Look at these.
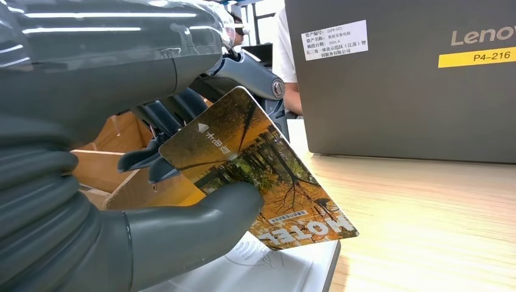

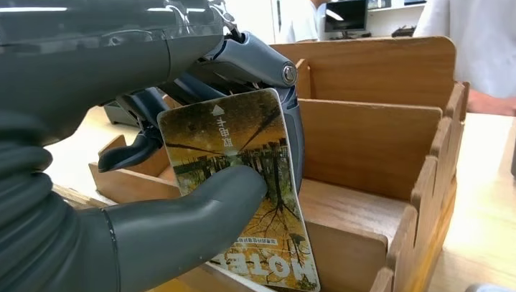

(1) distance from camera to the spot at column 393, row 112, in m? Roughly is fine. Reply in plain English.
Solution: Around 0.15m.
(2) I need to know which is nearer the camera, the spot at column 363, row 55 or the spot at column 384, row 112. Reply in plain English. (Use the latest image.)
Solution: The spot at column 384, row 112 is closer to the camera.
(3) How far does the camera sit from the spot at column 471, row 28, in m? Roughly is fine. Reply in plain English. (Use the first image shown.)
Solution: Around 0.19m.
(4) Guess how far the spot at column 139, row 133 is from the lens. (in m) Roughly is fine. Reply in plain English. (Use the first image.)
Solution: About 0.24m.
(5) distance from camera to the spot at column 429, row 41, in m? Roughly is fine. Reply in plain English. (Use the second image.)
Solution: I'd say 0.16m.
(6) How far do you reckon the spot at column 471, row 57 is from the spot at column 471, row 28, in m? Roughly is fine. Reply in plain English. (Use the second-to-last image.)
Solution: approx 0.02m
